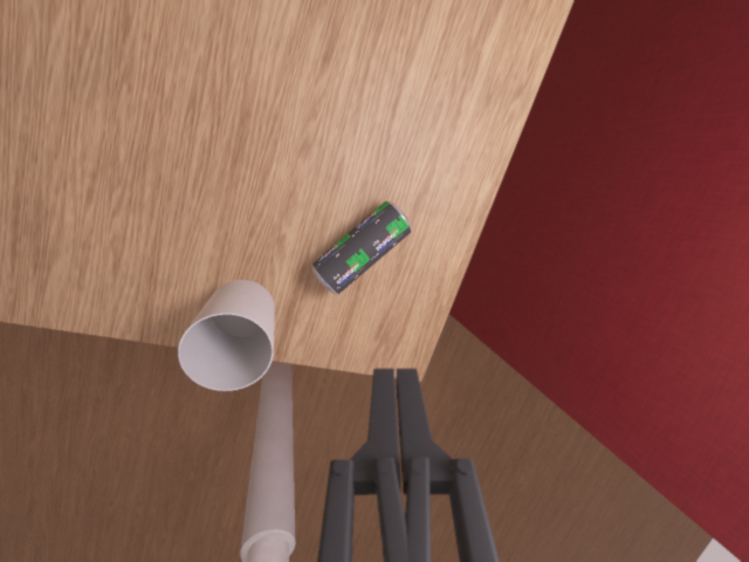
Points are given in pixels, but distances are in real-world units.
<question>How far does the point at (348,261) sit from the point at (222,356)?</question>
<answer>18.9 centimeters.</answer>
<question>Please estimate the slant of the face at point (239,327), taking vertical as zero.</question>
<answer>90°.</answer>
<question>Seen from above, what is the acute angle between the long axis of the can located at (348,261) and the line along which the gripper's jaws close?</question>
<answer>37°.</answer>
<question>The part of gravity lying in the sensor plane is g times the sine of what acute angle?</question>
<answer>23°.</answer>
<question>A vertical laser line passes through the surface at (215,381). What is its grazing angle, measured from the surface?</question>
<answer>1°.</answer>
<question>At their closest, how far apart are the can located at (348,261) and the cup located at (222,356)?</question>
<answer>6.7 centimeters.</answer>
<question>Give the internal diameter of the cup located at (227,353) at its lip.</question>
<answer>8.5 centimeters.</answer>
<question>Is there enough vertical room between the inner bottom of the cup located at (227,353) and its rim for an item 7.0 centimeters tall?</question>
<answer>Yes.</answer>
